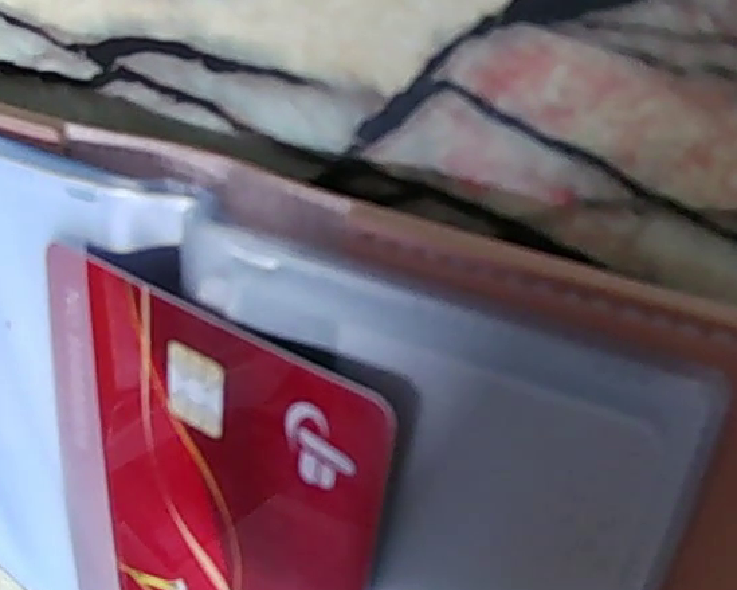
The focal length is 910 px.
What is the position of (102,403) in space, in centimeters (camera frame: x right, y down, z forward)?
(-3.7, 1.6, 12.1)

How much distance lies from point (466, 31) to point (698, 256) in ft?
0.10

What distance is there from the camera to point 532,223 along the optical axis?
92mm

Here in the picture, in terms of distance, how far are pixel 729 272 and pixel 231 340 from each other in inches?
2.15

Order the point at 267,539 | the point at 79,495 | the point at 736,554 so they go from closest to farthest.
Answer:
the point at 736,554 → the point at 267,539 → the point at 79,495

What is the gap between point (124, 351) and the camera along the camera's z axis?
0.11 meters

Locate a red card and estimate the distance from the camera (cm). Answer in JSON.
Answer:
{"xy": [242, 499], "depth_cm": 11.2}

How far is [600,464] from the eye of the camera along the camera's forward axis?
0.287 feet

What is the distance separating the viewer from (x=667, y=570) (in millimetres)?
89

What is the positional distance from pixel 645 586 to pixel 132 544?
0.08 metres

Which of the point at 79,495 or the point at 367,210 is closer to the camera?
the point at 367,210

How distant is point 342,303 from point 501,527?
0.100 feet

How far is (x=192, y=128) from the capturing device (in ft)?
0.36

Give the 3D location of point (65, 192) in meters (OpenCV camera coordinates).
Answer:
(-0.039, -0.013, 0.112)

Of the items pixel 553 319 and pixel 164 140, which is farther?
pixel 164 140

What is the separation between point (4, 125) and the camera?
12.0 cm

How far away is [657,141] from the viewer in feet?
0.27

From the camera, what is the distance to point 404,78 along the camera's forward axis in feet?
0.30
